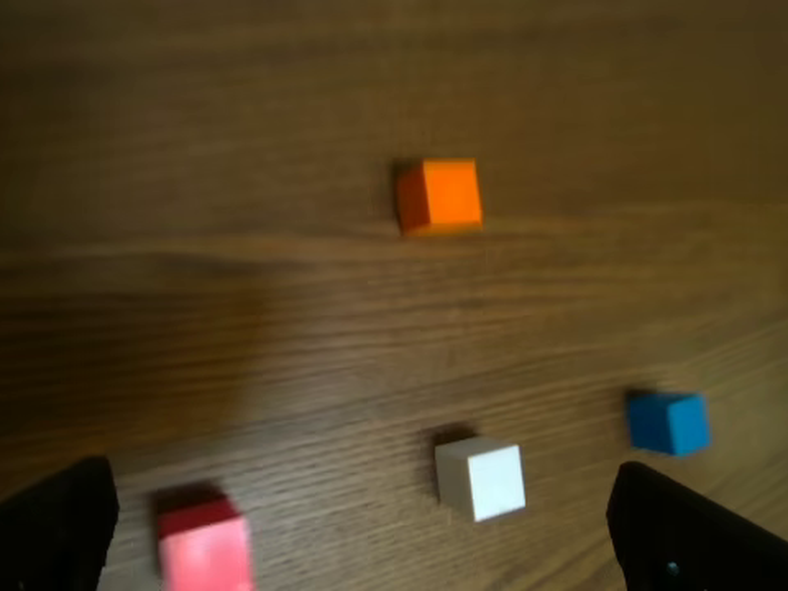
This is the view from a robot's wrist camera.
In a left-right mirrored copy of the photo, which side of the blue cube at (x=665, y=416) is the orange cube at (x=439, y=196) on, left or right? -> right
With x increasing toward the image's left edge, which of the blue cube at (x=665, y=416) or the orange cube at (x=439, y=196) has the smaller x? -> the blue cube
